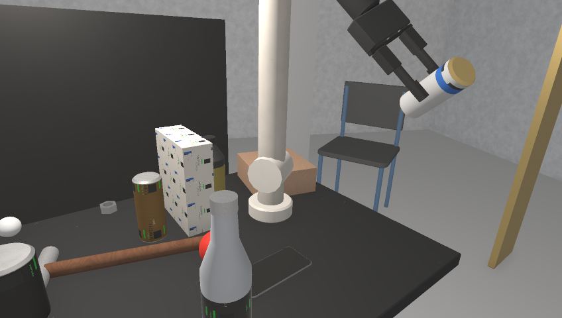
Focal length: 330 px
Tell me the distance between the camera and pixel 128,260. (Unit: mm) Leave out the unit.
Answer:
579
Tell me the distance from the viewpoint to the nut at 108,207. (Unit: mm) Leave out the unit.
Answer:
740
Of the box at 186,177 and the can at 440,87, which sits deeper in the scene?
Answer:
box
